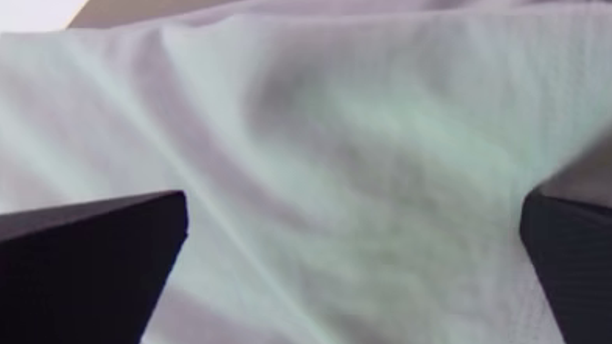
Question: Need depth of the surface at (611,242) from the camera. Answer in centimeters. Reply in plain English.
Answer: I'd say 7.1 centimetres.

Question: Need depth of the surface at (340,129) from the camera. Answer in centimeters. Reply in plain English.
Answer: I'd say 12.4 centimetres.

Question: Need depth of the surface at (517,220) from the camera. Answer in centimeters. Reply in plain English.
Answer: I'd say 10.8 centimetres.

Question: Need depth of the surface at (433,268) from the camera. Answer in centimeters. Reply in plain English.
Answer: I'd say 11.9 centimetres.

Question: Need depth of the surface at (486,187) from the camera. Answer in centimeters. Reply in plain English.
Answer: I'd say 10.9 centimetres.

